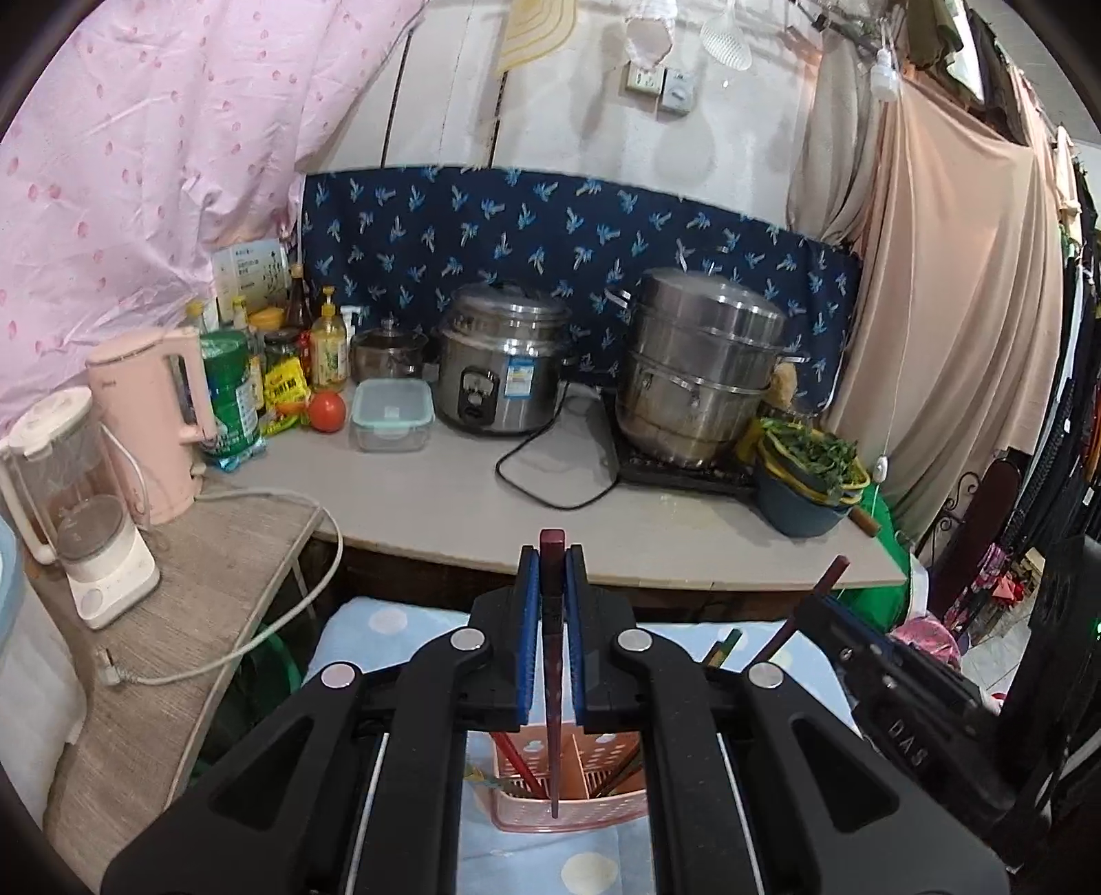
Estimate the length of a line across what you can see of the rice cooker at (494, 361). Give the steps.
Physical size ≈ 22.5 cm
Edge pixels: (440, 353), (560, 371)
Size in pixels = √((560 − 440)² + (371 − 353)²) = 121 px
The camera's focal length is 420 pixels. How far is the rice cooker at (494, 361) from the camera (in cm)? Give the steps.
Depth = focal length × physical size / size in pixels = 420 × 22.5 / 121 = 78.1 cm
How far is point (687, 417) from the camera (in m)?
0.677
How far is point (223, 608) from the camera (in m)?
0.331
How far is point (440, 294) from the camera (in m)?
0.961
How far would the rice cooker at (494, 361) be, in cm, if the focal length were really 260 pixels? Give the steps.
Depth = focal length × physical size / size in pixels = 260 × 22.5 / 121 = 48.3 cm
